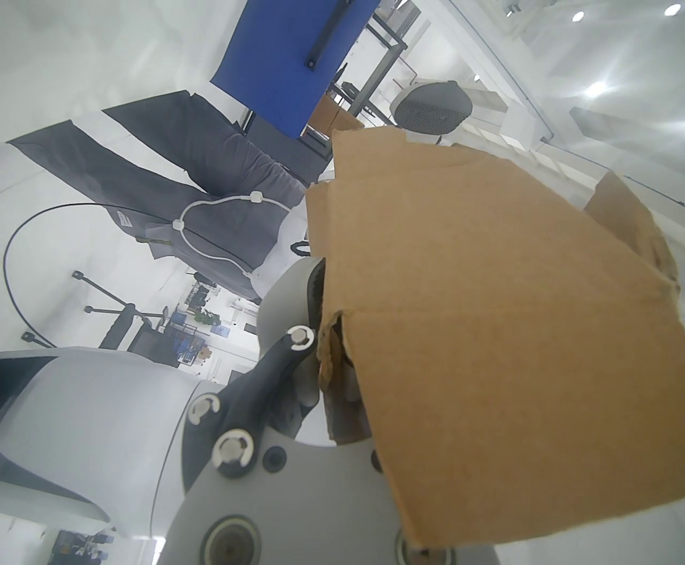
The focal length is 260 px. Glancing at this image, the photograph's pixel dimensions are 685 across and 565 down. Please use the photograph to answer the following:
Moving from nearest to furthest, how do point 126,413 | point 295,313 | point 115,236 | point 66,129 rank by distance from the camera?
1. point 295,313
2. point 126,413
3. point 66,129
4. point 115,236

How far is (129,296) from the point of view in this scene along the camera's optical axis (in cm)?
265.7

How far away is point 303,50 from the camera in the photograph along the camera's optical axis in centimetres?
46.9

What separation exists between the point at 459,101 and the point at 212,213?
71.5 cm

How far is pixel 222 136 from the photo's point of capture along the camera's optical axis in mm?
754

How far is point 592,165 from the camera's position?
4102 millimetres

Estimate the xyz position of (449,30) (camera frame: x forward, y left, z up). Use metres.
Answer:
(4.225, -2.076, 4.486)

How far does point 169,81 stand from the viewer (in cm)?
31.3

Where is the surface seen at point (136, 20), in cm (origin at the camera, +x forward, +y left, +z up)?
(19.7, 17.1, 22.8)

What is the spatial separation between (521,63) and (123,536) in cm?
690.0

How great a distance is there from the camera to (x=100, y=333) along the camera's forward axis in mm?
2306

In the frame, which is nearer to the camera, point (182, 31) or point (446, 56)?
point (182, 31)

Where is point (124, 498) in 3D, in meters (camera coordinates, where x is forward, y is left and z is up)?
(0.267, 0.239, -0.247)

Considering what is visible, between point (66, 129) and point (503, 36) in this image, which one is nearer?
point (66, 129)

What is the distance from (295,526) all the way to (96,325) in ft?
9.85

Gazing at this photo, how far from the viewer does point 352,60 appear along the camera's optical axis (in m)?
4.03

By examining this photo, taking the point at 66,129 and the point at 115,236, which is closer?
the point at 66,129

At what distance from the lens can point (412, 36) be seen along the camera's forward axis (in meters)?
5.41

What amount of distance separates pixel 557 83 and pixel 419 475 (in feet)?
22.81

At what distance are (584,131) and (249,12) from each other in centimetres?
663.6

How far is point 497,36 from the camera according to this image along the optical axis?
4.07 m

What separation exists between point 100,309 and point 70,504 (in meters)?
2.46

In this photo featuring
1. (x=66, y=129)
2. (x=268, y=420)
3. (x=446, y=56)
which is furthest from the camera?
(x=446, y=56)
